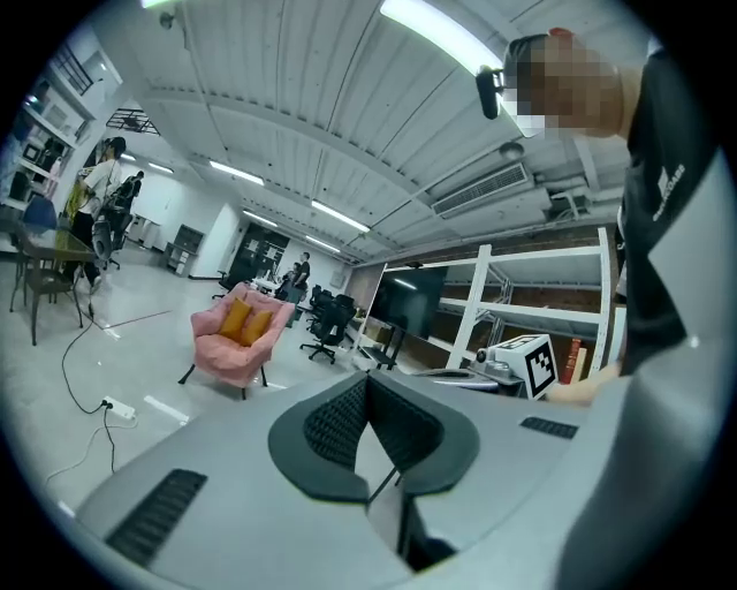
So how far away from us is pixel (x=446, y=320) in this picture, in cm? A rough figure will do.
about 226 centimeters
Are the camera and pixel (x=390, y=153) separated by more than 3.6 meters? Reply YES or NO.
NO
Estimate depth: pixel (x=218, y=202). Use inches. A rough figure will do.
about 146 inches
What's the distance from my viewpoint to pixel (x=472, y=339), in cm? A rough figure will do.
about 182 centimeters
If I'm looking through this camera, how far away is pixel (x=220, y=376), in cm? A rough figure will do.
about 92 centimeters
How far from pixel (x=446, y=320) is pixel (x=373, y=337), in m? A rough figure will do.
about 1.19 meters
